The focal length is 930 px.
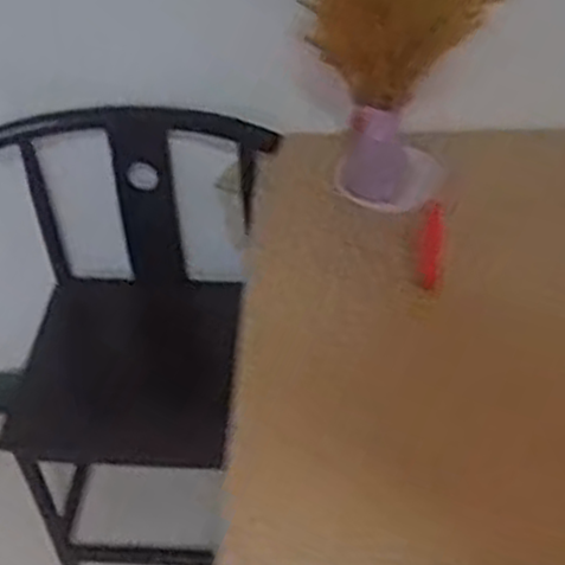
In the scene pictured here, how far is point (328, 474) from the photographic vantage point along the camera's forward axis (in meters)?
1.461

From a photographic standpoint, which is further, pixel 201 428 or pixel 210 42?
pixel 201 428

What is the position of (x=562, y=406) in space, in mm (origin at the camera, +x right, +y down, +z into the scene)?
(424, 189, 1428)

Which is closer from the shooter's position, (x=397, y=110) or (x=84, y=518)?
(x=397, y=110)

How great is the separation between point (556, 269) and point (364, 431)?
373mm

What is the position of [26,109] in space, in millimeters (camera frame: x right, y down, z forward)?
(-452, -306, 1638)

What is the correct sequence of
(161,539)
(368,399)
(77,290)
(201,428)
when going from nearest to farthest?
(368,399) < (161,539) < (77,290) < (201,428)

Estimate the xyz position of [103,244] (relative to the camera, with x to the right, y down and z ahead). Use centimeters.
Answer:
(-32.9, -7.0, 170.3)

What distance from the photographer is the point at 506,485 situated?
1.457 m

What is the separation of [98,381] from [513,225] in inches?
35.78

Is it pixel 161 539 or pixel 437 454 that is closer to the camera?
pixel 437 454

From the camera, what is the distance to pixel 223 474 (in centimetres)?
146.7

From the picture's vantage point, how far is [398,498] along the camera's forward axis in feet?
4.806

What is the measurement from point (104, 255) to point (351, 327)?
585 mm

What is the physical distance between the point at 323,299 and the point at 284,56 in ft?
1.211

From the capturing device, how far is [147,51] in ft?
4.943

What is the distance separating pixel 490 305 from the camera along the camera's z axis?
134.1cm

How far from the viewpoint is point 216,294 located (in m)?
1.782

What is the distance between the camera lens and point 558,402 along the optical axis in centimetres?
142.8

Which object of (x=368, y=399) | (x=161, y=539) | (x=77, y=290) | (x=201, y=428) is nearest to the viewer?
(x=368, y=399)

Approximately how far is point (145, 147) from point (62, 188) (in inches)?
7.16

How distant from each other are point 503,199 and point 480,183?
0.044 meters

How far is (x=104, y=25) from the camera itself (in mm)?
1470
